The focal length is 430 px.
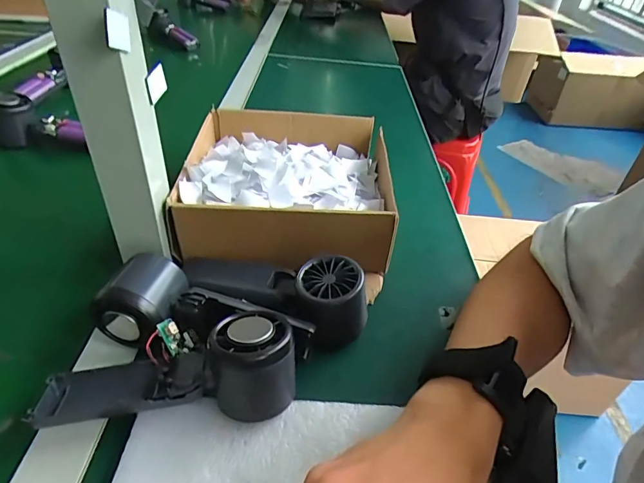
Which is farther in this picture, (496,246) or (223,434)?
(496,246)

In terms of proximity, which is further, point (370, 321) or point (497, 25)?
point (497, 25)

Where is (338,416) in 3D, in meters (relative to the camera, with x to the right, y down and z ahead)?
(0.011, 0.119, 0.290)

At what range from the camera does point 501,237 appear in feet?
3.696

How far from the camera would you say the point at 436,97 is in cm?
122.9

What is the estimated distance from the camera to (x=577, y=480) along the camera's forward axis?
3.347 ft

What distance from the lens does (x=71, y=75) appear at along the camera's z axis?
0.283 m

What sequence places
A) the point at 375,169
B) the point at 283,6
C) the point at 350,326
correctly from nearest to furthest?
1. the point at 350,326
2. the point at 375,169
3. the point at 283,6

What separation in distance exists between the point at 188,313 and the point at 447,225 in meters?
0.300

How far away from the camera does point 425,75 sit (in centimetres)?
143.1

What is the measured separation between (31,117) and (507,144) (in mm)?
2319

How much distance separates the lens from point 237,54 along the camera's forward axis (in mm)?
1378

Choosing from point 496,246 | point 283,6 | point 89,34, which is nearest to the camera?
point 89,34

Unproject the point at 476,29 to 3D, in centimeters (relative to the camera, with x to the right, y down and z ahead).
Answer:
(41.1, -56.3, 113.2)

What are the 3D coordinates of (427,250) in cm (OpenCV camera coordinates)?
(11.2, 0.9, 45.2)

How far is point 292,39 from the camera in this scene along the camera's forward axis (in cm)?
110.9

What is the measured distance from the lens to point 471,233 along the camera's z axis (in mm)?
1111

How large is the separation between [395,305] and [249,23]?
1.219m

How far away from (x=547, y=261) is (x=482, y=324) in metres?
0.068

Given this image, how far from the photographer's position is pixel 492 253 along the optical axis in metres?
1.095

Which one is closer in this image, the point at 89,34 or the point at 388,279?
the point at 89,34

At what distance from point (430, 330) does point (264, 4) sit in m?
1.279

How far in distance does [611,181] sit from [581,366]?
7.273 feet
